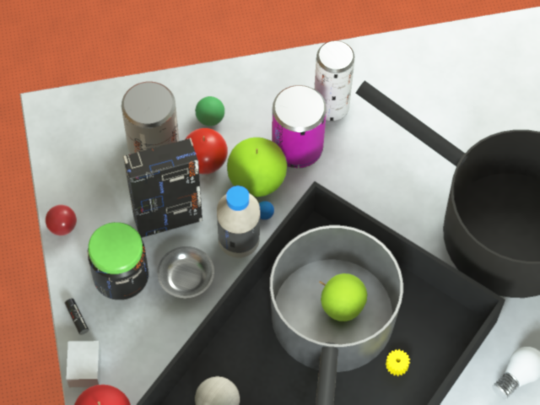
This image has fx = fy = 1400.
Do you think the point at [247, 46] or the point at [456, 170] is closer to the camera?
point at [456, 170]
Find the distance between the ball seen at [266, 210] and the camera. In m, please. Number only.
1.92
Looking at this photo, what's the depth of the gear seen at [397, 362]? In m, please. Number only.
1.84
